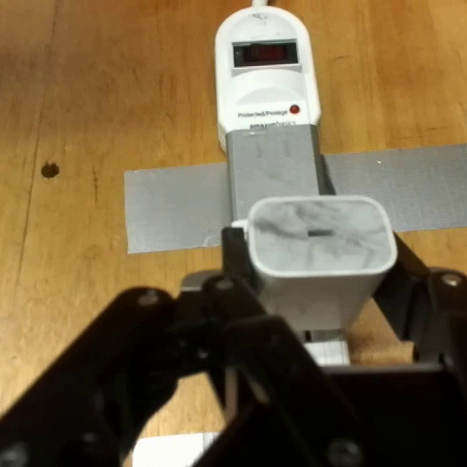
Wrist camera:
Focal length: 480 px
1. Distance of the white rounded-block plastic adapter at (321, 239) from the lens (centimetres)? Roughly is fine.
14cm
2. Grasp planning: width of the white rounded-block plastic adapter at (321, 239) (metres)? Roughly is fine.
0.04m
